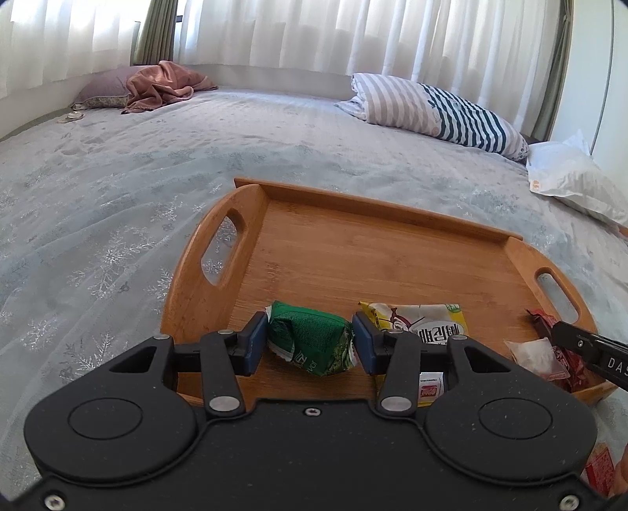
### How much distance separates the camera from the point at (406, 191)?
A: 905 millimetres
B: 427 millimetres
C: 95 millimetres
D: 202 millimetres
B

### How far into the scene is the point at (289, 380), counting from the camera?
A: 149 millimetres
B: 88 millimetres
A

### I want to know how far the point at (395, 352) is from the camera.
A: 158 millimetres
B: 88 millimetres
B

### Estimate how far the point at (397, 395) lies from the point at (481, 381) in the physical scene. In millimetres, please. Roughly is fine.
24 millimetres

